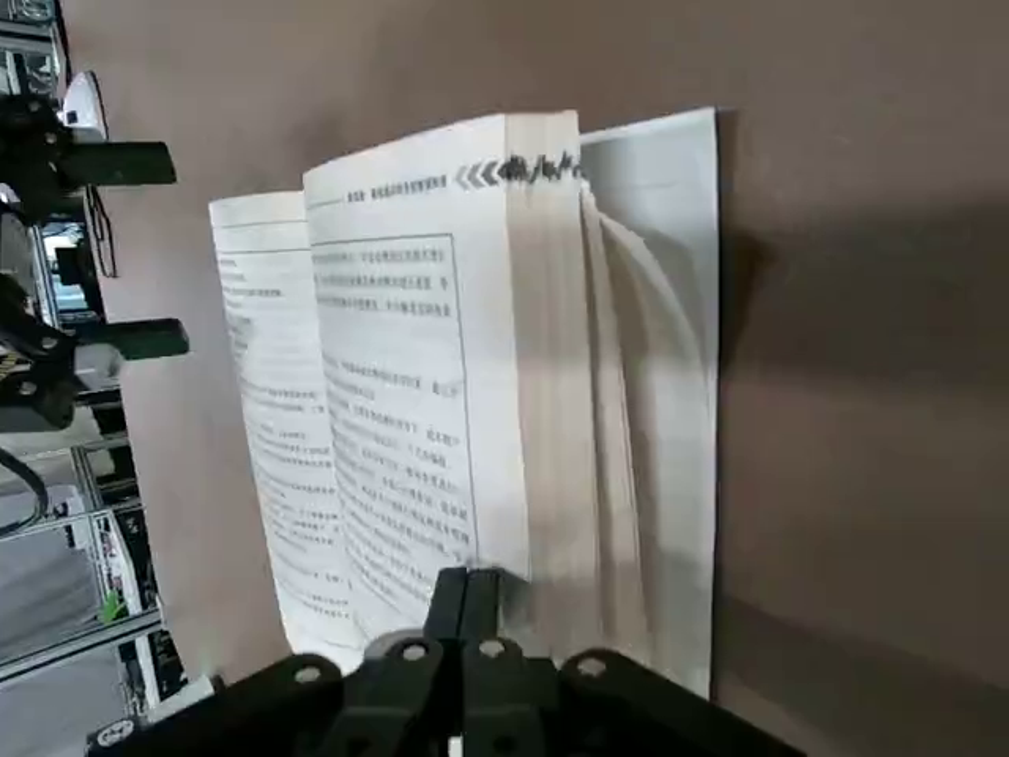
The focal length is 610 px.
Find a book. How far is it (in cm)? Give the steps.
Pixel: (450, 330)
Endpoints: (436, 130), (520, 637)
Size in pixels = √((520 - 436)² + (637 - 130)²) = 514 px
Real size ≈ 12.3 cm
Depth = focal length · real size / size in pixels = 610 · 12.3 / 514 = 14.6 cm
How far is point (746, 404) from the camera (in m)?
0.135
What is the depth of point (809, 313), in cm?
12.1
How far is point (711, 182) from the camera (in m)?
0.130
